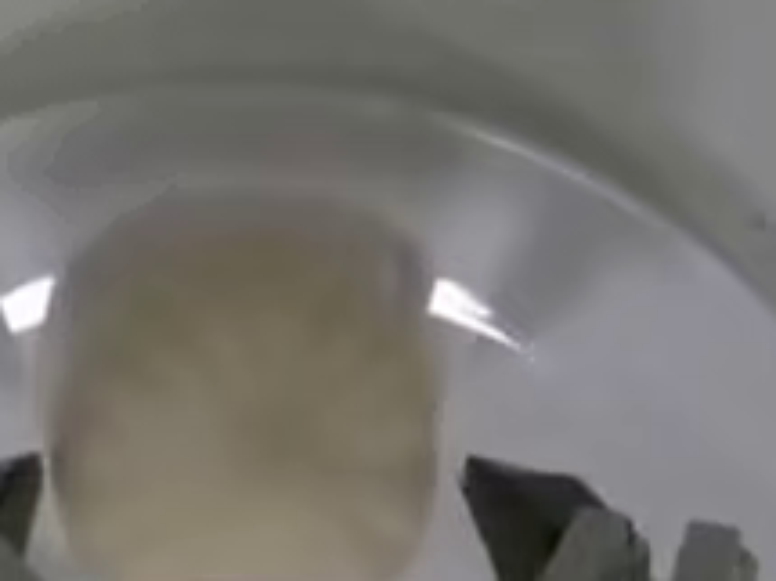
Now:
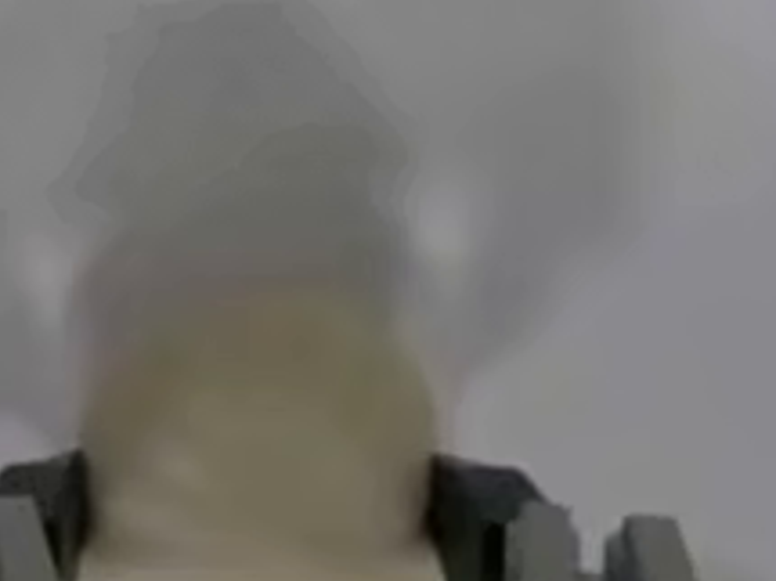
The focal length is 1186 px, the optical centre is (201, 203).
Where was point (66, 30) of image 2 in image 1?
out of view
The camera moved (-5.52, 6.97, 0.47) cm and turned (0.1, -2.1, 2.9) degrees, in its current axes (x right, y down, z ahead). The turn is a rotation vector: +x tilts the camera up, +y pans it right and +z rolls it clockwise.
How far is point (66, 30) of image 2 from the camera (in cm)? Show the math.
In image 1: out of view, so can't triangulate
Estimated depth ~ 23.4 cm
